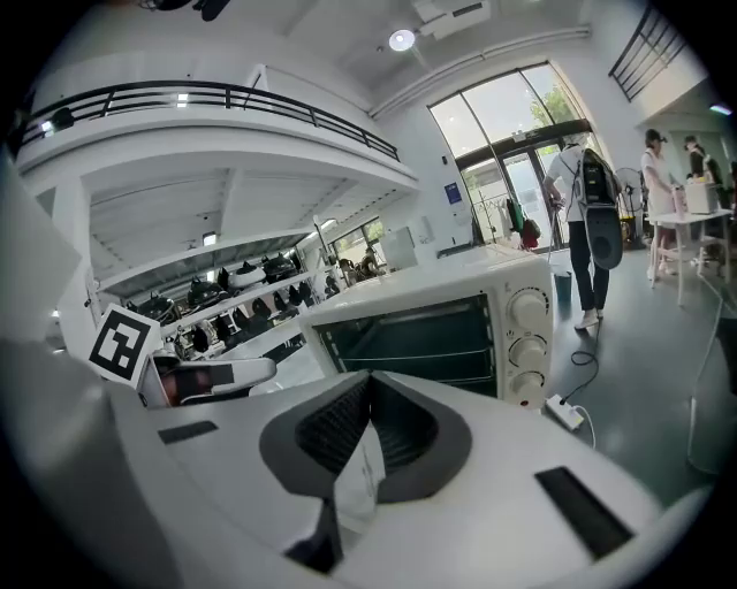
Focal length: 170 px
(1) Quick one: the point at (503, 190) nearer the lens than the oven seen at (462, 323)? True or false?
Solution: False.
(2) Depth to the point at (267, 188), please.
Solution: Roughly 2.28 m.
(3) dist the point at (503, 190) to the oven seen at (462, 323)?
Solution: Roughly 4.42 m.
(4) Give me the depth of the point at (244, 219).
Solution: Roughly 2.83 m.
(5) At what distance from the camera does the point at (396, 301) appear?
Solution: Roughly 0.25 m.
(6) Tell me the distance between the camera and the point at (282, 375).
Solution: Roughly 1.58 m.
